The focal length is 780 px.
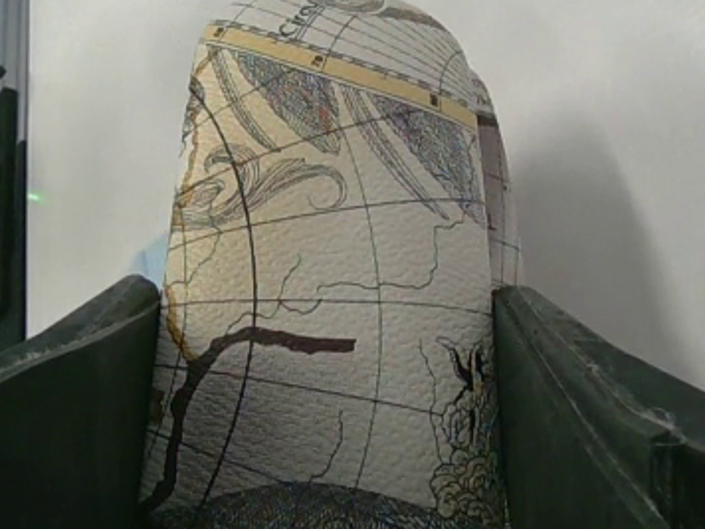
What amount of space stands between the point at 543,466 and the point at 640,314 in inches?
4.02

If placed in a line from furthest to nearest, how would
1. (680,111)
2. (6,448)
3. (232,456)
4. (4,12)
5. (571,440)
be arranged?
(4,12) → (680,111) → (232,456) → (571,440) → (6,448)

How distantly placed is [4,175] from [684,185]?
1.642 feet

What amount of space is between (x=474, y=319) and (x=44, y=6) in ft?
1.935

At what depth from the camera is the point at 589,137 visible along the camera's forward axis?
0.220 m

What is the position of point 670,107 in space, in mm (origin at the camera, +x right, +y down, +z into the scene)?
(84, -41, 203)

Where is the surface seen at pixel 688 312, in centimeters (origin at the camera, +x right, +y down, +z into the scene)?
(8.2, 1.1, 19.1)

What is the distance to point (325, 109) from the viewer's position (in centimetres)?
14.3

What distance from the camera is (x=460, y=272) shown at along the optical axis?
13.8 centimetres

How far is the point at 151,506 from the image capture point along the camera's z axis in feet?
0.404

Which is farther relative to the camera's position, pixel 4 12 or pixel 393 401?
pixel 4 12

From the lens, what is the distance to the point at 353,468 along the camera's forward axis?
12.3cm

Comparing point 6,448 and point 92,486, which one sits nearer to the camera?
point 6,448

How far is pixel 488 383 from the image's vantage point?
5.29 inches

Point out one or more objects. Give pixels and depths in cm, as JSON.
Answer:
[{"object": "case", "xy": [327, 484], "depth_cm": 12.2}]

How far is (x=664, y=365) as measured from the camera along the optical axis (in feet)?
0.636

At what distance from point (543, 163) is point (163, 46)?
0.277 meters

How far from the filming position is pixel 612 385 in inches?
3.64
